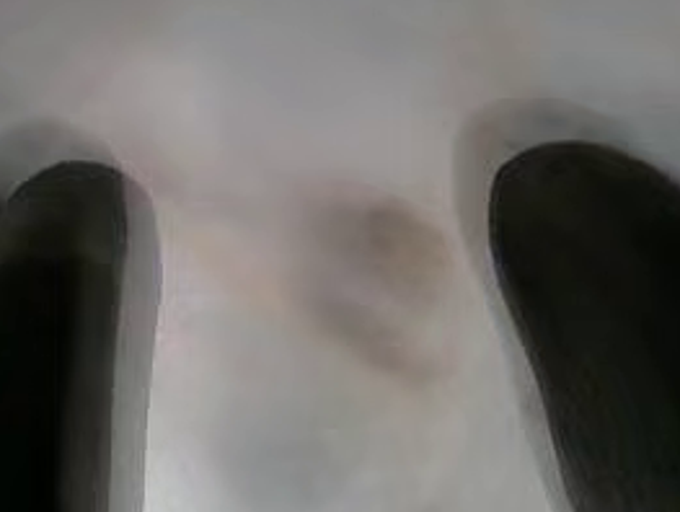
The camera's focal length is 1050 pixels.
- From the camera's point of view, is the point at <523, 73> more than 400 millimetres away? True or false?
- true
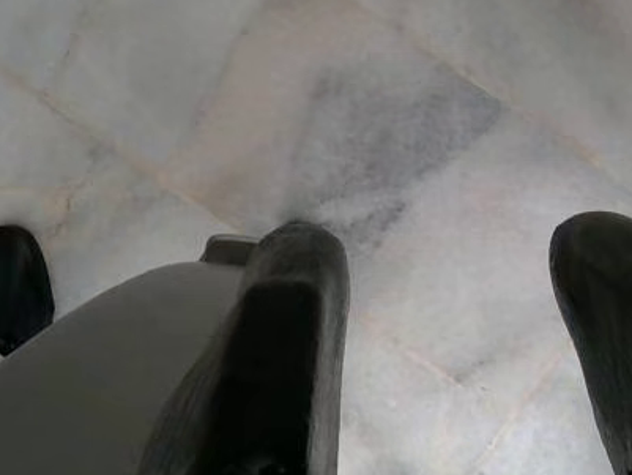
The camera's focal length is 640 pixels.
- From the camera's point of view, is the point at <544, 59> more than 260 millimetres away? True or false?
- true
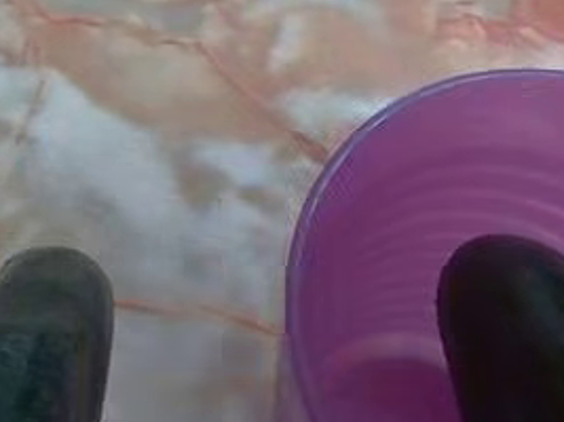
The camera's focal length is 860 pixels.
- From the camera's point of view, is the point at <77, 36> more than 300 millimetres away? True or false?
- false
